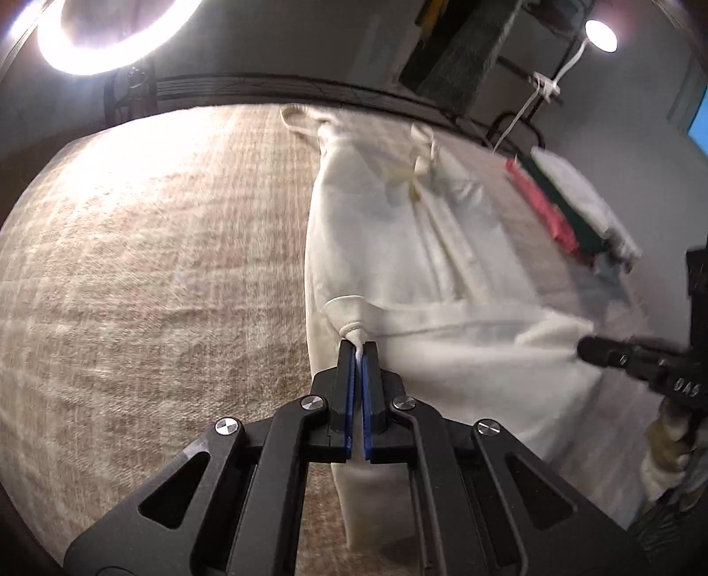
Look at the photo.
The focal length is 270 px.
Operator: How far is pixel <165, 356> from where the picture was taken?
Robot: About 11.7 centimeters
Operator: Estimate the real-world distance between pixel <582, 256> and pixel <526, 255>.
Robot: About 16.1 centimeters
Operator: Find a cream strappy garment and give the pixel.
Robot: <398, 248>
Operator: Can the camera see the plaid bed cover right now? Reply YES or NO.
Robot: YES
